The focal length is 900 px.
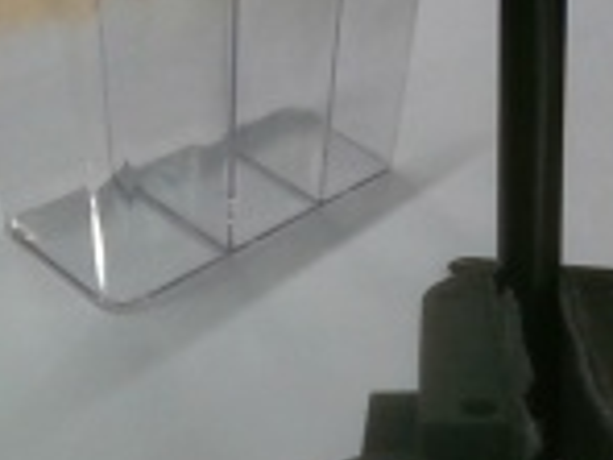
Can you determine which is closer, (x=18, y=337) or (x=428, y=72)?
(x=18, y=337)

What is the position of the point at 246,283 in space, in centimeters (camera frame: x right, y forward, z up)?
(-1.7, 28.0, -1.7)

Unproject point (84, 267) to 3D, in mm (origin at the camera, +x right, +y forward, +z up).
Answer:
(-61, 265, -11)

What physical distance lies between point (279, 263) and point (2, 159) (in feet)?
0.277

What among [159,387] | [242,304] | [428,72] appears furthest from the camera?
[428,72]

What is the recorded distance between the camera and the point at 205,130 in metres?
0.254

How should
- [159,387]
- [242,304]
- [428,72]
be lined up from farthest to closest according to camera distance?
1. [428,72]
2. [242,304]
3. [159,387]

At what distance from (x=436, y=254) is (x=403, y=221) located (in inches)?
0.81

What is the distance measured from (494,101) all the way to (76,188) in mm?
205

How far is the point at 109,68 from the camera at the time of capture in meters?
0.222

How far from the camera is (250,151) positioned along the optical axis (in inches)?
10.72

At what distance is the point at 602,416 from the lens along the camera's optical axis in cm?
7.5

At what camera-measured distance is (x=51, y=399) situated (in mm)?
238

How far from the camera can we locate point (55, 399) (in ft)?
0.780

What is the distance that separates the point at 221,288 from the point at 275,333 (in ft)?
0.084

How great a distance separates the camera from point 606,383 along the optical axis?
78 mm

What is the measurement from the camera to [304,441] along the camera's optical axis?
9.07 inches

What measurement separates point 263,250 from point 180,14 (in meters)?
0.089

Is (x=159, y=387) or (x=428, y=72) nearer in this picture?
(x=159, y=387)

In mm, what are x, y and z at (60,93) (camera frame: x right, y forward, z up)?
(-59, 236, 33)

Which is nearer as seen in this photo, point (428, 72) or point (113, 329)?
point (113, 329)

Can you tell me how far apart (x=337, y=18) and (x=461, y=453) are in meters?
0.212

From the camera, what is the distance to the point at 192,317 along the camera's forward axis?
266 mm
